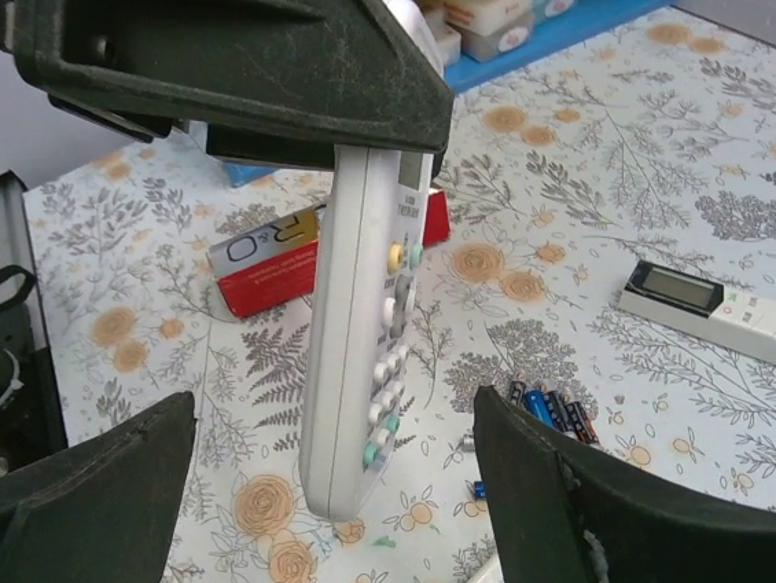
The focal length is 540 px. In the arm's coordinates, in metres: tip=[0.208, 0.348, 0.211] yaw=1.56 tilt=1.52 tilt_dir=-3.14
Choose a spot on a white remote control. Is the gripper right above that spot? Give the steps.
White remote control: pixel (370, 255)
Going straight down, the gripper lands at: (333, 405)
Gap right in the image ≈ 0.017 m
Gap up in the image ≈ 0.016 m
Image right, in the arm's axes = (cos(yaw), sin(yaw)) = (cos(1.56), sin(1.56)) = (0.011, 1.000)
Image up, in the arm's axes = (-sin(yaw), cos(yaw)) = (-1.000, 0.011)
Move = gap right × image right + gap up × image up = 0.017 × (0.011, 1.000) + 0.016 × (-1.000, 0.011) = (-0.016, 0.017) m
New position = tip + move = (0.208, 0.348) + (-0.016, 0.017) = (0.192, 0.365) m
Length of the move = √((-0.016)² + 0.017²) = 0.023 m
Lined up (within 0.02 m)? 0.023 ≥ 0.02, so no
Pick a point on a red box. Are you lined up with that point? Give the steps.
Red box: pixel (263, 267)
Going straight down, the gripper lands at: (333, 405)
Gap right in the image ≈ -0.085 m
Gap up in the image ≈ 0.207 m
Image right, in the arm's axes = (cos(yaw), sin(yaw)) = (cos(1.56), sin(1.56)) = (0.011, 1.000)
Image up, in the arm's axes = (-sin(yaw), cos(yaw)) = (-1.000, 0.011)
Move = gap right × image right + gap up × image up = -0.085 × (0.011, 1.000) + 0.207 × (-1.000, 0.011) = (-0.208, -0.083) m
New position = tip + move = (0.208, 0.348) + (-0.208, -0.083) = (0.000, 0.265) m
Length of the move = √((-0.208)² + (-0.083)²) = 0.224 m
Lined up (within 0.02 m)? 0.224 ≥ 0.02, so no
